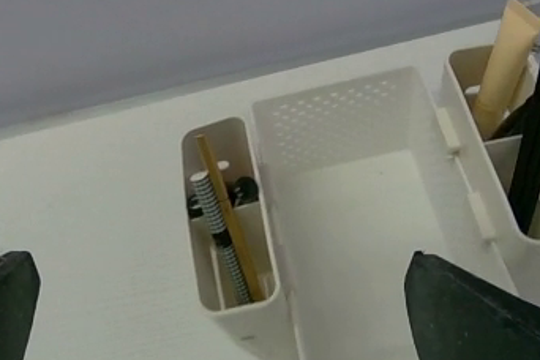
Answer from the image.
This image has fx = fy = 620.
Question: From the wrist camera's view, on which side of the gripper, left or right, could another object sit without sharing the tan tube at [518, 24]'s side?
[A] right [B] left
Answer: [B]

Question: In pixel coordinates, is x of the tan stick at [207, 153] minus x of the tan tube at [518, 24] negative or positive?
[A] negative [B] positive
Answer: [A]

